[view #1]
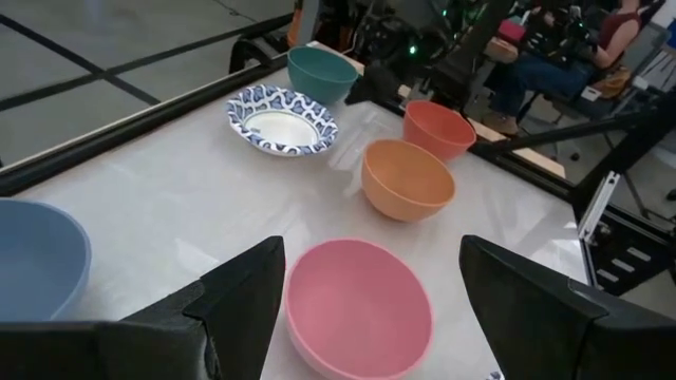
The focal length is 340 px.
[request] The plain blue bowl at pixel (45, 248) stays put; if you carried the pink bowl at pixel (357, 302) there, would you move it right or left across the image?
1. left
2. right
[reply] 1. left
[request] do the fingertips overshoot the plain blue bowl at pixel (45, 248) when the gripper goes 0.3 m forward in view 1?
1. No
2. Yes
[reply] 2. Yes
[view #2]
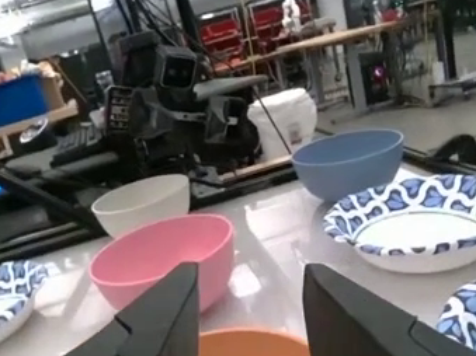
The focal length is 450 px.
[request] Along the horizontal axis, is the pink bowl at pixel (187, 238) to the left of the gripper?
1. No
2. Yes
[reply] 2. Yes
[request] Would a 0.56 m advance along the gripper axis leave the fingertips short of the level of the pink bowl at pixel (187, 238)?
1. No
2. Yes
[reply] 1. No
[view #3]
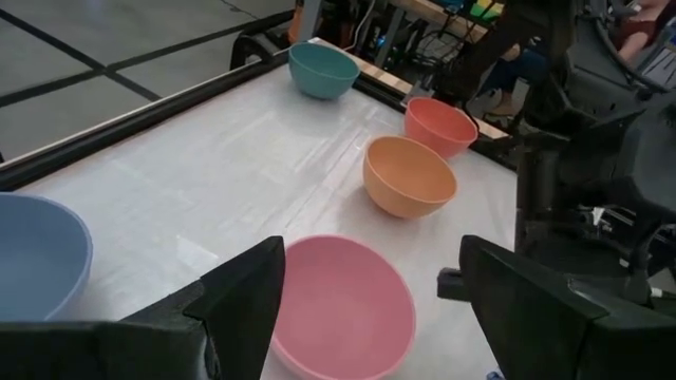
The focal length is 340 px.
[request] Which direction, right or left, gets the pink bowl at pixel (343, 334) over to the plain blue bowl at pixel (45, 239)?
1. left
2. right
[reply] 1. left
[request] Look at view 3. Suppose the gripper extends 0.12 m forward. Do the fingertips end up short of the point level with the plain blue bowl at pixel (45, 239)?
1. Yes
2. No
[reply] 1. Yes
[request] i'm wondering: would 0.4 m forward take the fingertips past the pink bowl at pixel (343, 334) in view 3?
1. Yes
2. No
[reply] 1. Yes
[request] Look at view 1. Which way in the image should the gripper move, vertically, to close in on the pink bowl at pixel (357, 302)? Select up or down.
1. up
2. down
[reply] 2. down
